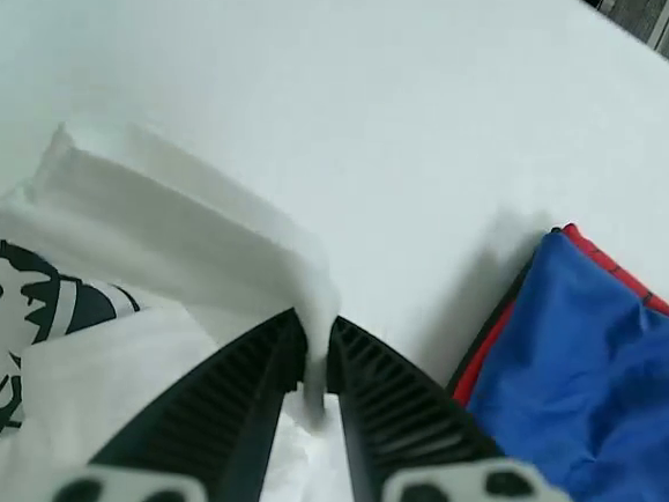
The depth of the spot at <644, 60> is 347 mm.
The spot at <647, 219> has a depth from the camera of 328 mm.
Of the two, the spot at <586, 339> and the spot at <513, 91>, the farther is the spot at <513, 91>.
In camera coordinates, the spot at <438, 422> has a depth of 92 mm.
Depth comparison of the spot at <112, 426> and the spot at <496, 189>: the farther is the spot at <496, 189>.
